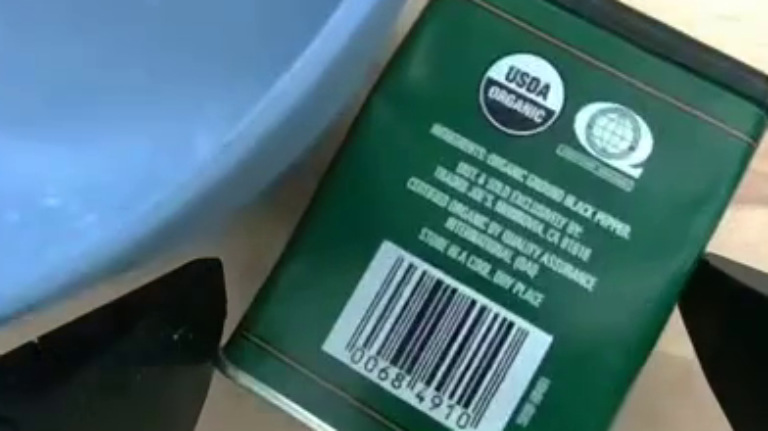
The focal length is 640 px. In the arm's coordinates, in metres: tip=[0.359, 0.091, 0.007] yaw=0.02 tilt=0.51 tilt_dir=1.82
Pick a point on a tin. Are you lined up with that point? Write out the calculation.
Tin: pixel (500, 263)
Where the gripper would land: (470, 289)
Error right in the image ≈ 0.005 m
Error up in the image ≈ 0.005 m
Image right, in the arm's axes = (cos(yaw), sin(yaw)) = (cos(0.02), sin(0.02)) = (1.000, 0.020)
Image up, in the arm's axes = (-sin(yaw), cos(yaw)) = (-0.020, 1.000)
Move = error right · image right + error up · image up = 0.005 · (1.000, 0.020) + 0.005 · (-0.020, 1.000) = (0.005, 0.005) m
Goal = tip + move = (0.359, 0.091) + (0.005, 0.005) = (0.364, 0.096) m
Distance to move = √(0.005² + 0.005²) = 0.007 m
Lined up (within 0.02 m)? 0.007 < 0.02, so yes
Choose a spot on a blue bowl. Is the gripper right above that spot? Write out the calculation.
Blue bowl: pixel (79, 49)
Where the gripper would land: (470, 289)
Error right in the image ≈ -0.078 m
Error up in the image ≈ 0.047 m
Image right, in the arm's axes = (cos(yaw), sin(yaw)) = (cos(0.02), sin(0.02)) = (1.000, 0.020)
Image up, in the arm's axes = (-sin(yaw), cos(yaw)) = (-0.020, 1.000)
Move = error right · image right + error up · image up = -0.078 · (1.000, 0.020) + 0.047 · (-0.020, 1.000) = (-0.079, 0.045) m
Goal = tip + move = (0.359, 0.091) + (-0.079, 0.045) = (0.280, 0.136) m
Distance to move = √((-0.079)² + 0.045²) = 0.091 m
Lined up (within 0.02 m)? 0.091 ≥ 0.02, so no
